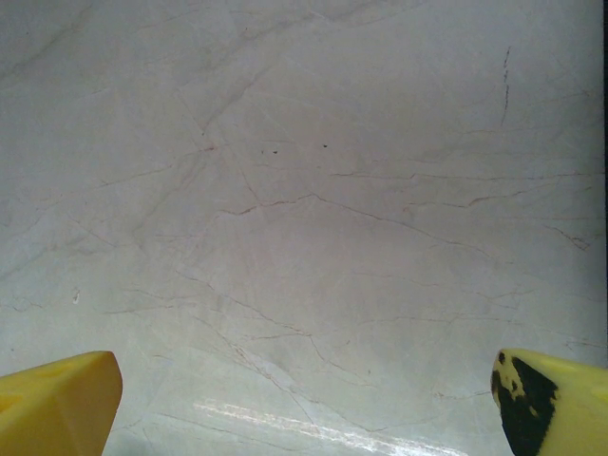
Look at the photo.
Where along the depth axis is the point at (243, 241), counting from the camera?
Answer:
24.6 cm from the camera.
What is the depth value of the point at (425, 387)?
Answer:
It's 20.1 cm away.
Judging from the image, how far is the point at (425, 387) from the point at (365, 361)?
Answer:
About 3.4 cm.
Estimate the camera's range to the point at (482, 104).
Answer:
About 20.7 cm.
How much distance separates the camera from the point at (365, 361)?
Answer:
I'd estimate 21.3 cm.
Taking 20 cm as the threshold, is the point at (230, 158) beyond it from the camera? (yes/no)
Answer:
yes
